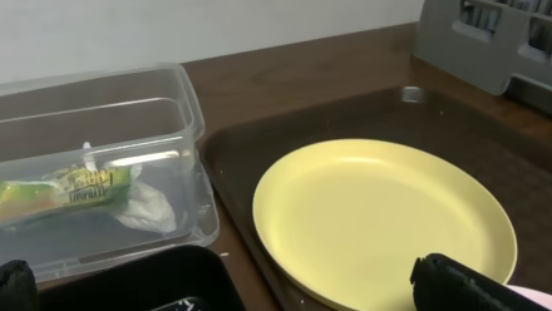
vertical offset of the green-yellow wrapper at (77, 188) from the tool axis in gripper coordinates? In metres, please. 0.110 metres down
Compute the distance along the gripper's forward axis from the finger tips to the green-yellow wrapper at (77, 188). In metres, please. 0.202 metres
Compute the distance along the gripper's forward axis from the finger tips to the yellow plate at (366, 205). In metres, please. 0.207 metres
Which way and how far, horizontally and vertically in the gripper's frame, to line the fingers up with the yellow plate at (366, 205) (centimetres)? 12.1 centimetres to the right; 12.8 centimetres down
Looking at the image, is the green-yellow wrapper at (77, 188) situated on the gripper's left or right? Left
